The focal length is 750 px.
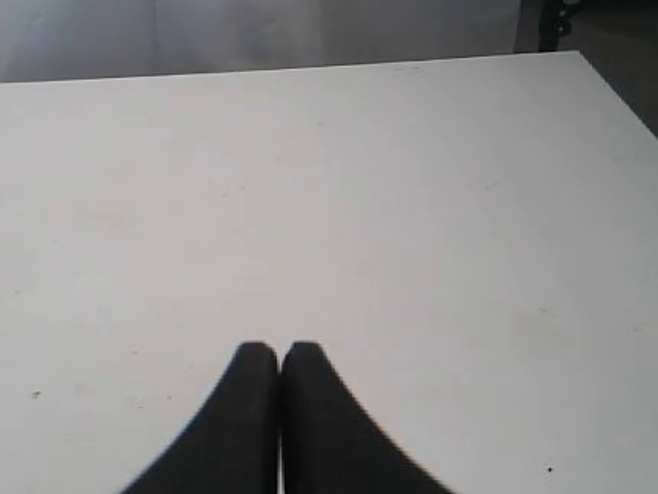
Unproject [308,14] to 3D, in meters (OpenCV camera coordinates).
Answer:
(-0.022, -0.249, 0.806)

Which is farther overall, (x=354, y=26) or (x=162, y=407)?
(x=354, y=26)

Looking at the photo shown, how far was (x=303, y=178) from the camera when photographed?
1.725ft

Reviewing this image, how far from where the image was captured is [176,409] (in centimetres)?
35.1

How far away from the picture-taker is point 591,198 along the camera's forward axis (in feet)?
1.646

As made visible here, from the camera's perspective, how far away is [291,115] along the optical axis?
60.8 centimetres

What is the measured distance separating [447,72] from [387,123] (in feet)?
0.368

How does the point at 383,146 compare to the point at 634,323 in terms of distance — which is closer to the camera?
the point at 634,323

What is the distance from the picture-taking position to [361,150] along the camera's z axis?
0.559m

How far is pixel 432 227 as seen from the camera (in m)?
0.476

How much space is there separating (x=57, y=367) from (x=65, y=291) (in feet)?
0.206

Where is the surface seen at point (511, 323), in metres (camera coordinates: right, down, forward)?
(0.094, 0.040, 0.402)

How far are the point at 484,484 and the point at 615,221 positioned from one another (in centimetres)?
22.5

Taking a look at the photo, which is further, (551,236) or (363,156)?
(363,156)

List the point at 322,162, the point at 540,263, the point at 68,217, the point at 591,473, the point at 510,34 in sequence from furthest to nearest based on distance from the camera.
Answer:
the point at 510,34 > the point at 322,162 > the point at 68,217 > the point at 540,263 > the point at 591,473

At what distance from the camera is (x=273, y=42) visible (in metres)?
0.809

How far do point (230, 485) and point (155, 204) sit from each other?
44.0 centimetres

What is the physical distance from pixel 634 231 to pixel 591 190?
0.050m

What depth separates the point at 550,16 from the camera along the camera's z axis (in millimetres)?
939

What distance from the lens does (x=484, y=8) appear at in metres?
0.877

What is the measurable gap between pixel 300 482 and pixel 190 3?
75.9 centimetres

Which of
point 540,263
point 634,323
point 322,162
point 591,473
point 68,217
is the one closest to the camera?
point 591,473

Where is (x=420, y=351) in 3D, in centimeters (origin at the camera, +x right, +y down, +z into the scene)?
(4.5, 5.2, 38.5)
